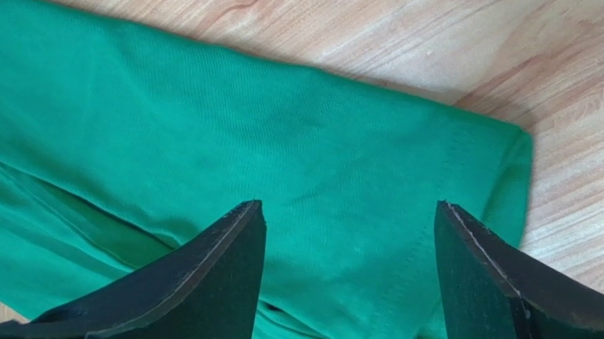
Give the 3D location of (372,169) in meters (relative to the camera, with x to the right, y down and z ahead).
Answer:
(0.031, 0.000, 0.228)

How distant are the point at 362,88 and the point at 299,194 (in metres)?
0.06

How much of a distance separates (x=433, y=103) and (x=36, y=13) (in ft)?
0.75

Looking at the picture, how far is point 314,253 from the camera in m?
0.26

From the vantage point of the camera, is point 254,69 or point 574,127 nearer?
point 574,127

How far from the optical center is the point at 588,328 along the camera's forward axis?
51 millimetres

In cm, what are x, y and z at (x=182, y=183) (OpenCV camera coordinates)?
(-6.3, 0.7, 28.7)

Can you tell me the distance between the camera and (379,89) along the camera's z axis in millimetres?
219

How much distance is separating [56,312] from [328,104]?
0.17 m

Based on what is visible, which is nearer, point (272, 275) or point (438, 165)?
point (438, 165)

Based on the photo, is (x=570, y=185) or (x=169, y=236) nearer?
(x=570, y=185)

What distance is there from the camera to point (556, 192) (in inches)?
7.68

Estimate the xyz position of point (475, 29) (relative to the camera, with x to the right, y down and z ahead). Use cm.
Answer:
(6.6, -5.3, 19.3)

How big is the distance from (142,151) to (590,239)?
22.3cm

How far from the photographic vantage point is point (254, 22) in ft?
0.79

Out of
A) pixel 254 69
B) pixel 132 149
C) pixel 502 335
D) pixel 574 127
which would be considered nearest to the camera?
pixel 502 335

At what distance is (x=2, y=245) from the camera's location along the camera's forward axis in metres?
0.38

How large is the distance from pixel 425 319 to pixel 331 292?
0.05 metres

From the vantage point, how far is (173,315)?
0.08m

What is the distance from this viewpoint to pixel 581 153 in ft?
0.61

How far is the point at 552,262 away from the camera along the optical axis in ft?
0.67

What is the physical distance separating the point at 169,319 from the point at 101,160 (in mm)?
254

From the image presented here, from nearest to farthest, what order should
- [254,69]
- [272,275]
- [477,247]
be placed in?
[477,247]
[254,69]
[272,275]
